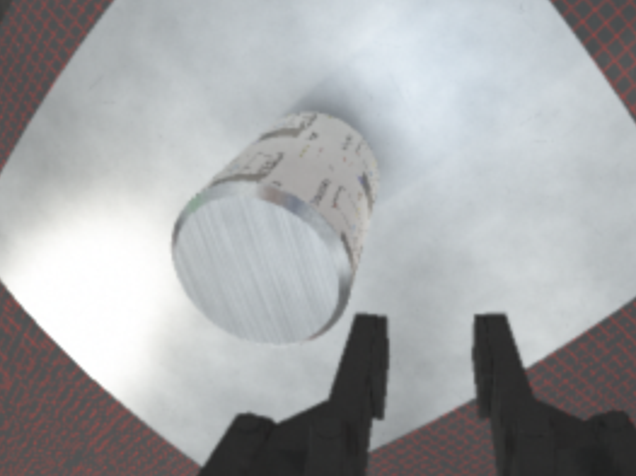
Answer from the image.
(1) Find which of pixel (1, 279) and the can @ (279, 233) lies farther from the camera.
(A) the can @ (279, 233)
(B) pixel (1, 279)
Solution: (B) pixel (1, 279)
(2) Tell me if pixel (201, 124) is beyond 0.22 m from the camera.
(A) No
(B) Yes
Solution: (B) Yes
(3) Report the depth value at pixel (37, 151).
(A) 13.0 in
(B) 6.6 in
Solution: (A) 13.0 in
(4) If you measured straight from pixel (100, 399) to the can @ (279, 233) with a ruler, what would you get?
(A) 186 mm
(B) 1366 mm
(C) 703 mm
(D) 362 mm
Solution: (D) 362 mm
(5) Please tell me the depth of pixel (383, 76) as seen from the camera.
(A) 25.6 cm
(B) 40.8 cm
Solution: (A) 25.6 cm
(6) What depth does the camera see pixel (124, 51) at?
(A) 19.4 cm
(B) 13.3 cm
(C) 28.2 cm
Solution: (C) 28.2 cm
